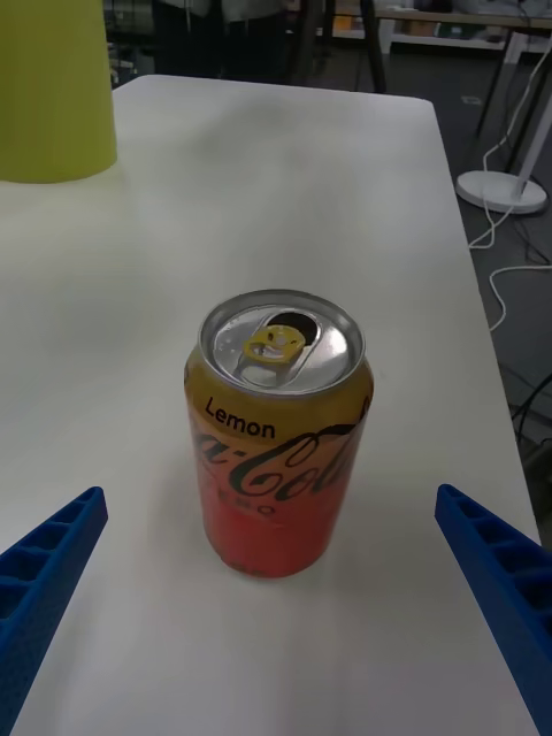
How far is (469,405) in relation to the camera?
0.304 m

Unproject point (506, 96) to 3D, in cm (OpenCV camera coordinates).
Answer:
(205.4, -243.1, 395.9)

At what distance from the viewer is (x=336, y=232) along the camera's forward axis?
47.7 cm

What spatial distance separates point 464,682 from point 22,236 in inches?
19.38

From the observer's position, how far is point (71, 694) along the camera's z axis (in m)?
0.178

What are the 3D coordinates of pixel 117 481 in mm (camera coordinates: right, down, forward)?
(-87, 61, 249)

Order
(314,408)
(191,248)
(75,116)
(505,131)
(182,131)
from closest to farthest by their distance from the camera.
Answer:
(314,408), (191,248), (75,116), (182,131), (505,131)

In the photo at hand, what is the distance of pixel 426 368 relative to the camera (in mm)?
329

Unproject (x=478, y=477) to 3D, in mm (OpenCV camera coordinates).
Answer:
(120, 63, 263)

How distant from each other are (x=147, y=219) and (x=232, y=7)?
55.46 inches

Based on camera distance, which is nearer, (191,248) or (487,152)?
(191,248)

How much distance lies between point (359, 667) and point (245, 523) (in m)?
0.082

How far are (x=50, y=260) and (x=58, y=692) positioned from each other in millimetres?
350

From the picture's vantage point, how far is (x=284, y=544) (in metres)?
0.188

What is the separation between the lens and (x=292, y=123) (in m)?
0.754

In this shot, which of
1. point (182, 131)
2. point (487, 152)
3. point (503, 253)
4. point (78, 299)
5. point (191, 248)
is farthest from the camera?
point (487, 152)

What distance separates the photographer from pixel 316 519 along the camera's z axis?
0.181m

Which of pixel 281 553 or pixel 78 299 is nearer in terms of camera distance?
pixel 281 553

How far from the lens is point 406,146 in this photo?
692 mm

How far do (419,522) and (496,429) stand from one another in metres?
0.094

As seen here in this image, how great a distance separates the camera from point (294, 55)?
1390mm

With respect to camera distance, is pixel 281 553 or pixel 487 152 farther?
pixel 487 152

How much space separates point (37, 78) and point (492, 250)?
207.5cm
